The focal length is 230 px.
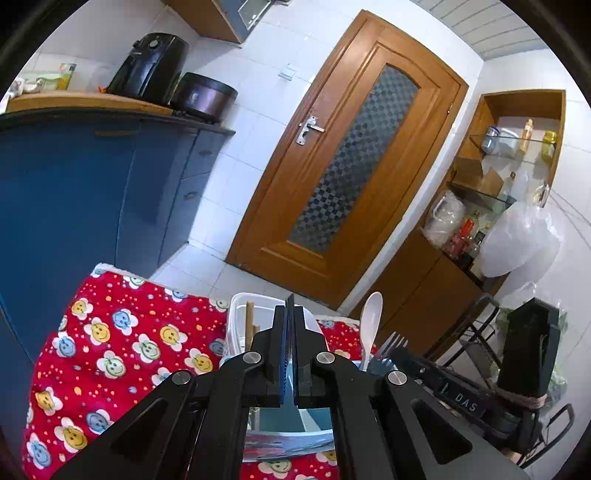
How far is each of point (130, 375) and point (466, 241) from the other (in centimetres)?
124.4

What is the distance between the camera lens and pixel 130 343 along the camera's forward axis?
22.4cm

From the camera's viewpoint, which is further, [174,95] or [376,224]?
[376,224]

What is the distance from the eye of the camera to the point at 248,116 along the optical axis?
3.615ft

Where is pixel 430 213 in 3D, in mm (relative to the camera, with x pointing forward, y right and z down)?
(1101, 783, -223)

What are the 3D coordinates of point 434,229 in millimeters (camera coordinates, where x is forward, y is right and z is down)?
(1056, 776, -127)

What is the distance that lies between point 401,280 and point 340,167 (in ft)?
2.345

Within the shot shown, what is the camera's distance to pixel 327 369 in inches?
2.82

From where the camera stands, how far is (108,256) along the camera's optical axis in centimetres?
55.0

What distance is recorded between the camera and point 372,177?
122.5 centimetres

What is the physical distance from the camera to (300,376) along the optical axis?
0.073 meters

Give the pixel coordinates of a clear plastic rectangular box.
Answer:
(238, 329)

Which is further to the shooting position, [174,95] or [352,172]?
[352,172]

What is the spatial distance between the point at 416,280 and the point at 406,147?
77.7 cm

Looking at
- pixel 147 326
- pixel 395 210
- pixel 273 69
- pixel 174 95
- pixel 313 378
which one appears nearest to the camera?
pixel 313 378

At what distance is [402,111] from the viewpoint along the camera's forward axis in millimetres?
1036

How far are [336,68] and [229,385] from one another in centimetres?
140.9

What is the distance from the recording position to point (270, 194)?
4.188 ft
